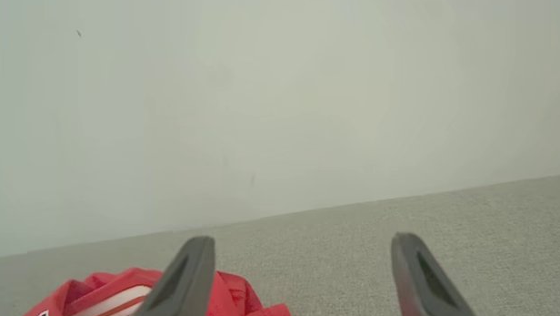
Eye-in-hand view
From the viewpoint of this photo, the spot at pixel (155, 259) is 449 mm away.
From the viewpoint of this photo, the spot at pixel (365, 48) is 609 mm away.
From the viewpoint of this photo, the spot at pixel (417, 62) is 604 mm away.
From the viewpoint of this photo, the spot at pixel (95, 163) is 705 mm away.
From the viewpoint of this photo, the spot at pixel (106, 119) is 685 mm away.
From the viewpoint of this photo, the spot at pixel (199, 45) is 639 mm away.
